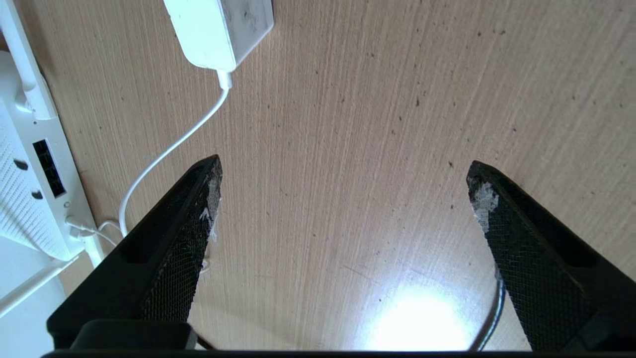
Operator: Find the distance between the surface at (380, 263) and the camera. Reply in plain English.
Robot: The depth at the surface at (380, 263) is 24.7 cm.
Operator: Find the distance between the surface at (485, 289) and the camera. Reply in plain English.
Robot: The depth at the surface at (485, 289) is 22.3 cm.
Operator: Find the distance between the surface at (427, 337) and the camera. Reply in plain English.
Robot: The depth at the surface at (427, 337) is 27.4 cm.
